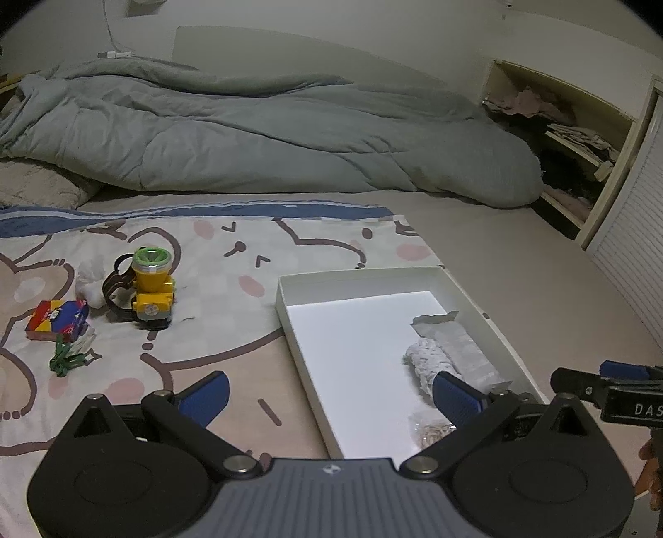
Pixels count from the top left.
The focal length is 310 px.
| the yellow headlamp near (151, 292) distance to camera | 33.1 cm. |
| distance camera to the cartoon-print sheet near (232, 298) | 40.4 cm. |
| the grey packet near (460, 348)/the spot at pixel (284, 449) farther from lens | The grey packet near (460, 348). |
